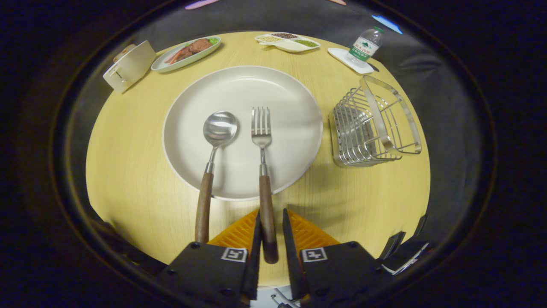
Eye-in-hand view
**Question:** Quick one: depth of the point at x=251, y=135?
**Answer:** About 18.2 cm.

**Question:** For the log: distance between the point at x=174, y=116 and the point at x=292, y=238?
**Answer:** About 22.5 cm.

**Question:** How far does the camera sit from the point at x=233, y=232?
**Answer:** About 9.4 cm.

**Question:** The point at x=292, y=238 and the point at x=239, y=134: how much farther off is the second one?
**Answer:** About 9.1 cm.

**Question:** What's the depth of the point at x=174, y=116 in this frame?
**Answer:** About 15.7 cm.

**Question:** Is the gap between the camera and the point at x=307, y=154 smaller than 26 cm?
**Answer:** Yes.

**Question:** the depth at the point at x=203, y=156?
**Answer:** About 16.8 cm.

**Question:** I need the actual distance from the point at x=239, y=134 to the point at x=203, y=156, not the on-screen one.
**Answer:** About 5.9 cm.

